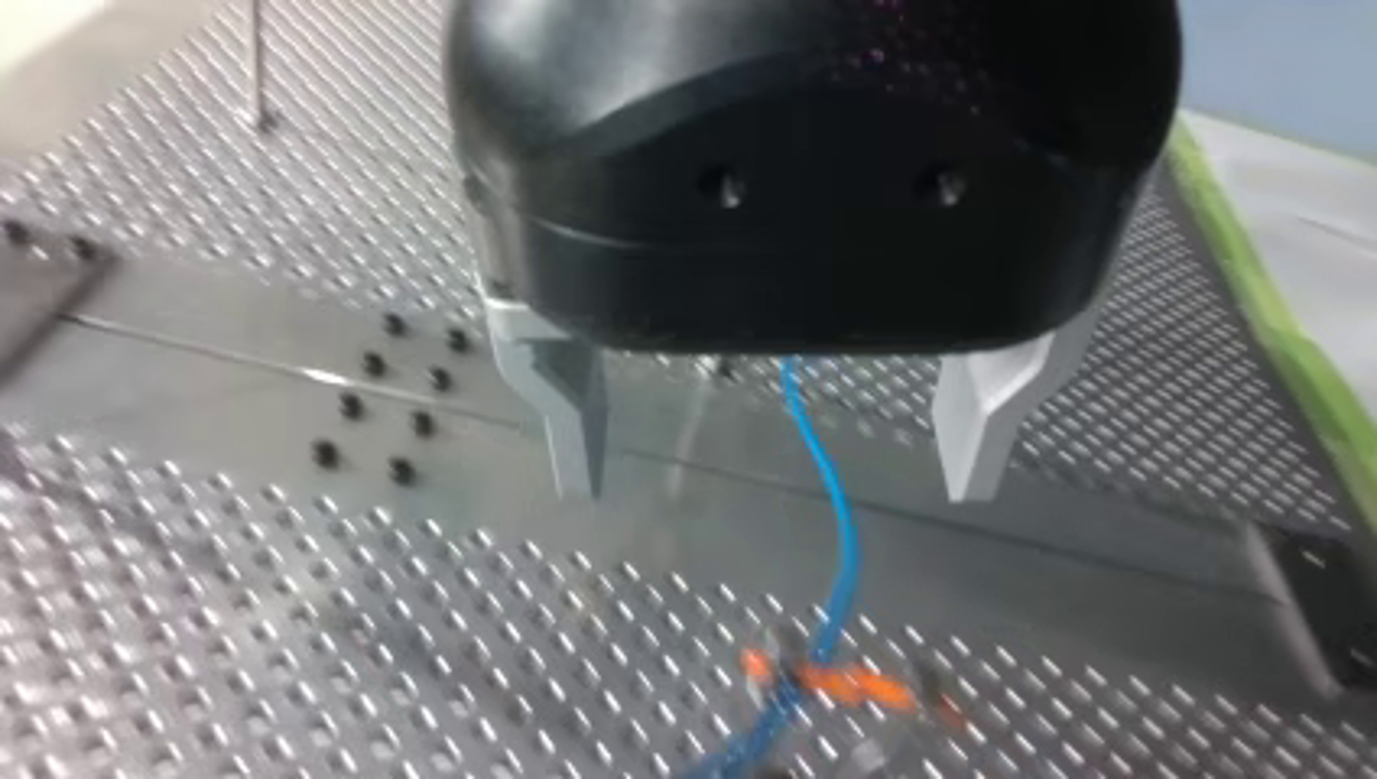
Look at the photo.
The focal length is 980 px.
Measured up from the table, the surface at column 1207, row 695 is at 0 mm.
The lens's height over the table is 309 mm.
